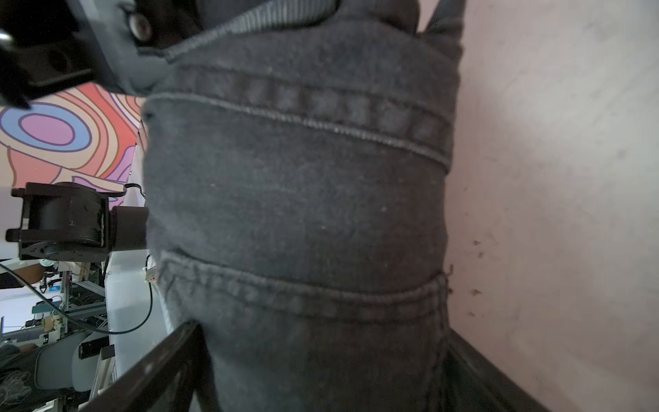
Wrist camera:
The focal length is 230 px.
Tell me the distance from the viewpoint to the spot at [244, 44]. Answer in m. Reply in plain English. The spot at [244, 44] has a depth from the camera of 0.061 m.
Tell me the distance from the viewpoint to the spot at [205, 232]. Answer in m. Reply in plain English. The spot at [205, 232] has a depth from the camera of 0.071 m.
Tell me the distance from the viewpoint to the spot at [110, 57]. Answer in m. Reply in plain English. The spot at [110, 57] has a depth from the camera of 0.084 m.
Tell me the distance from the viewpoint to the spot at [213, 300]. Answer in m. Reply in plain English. The spot at [213, 300] has a depth from the camera of 0.074 m.
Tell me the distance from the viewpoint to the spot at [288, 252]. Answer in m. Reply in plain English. The spot at [288, 252] has a depth from the camera of 0.065 m.
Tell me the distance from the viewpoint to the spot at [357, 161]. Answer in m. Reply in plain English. The spot at [357, 161] has a depth from the camera of 0.061 m.
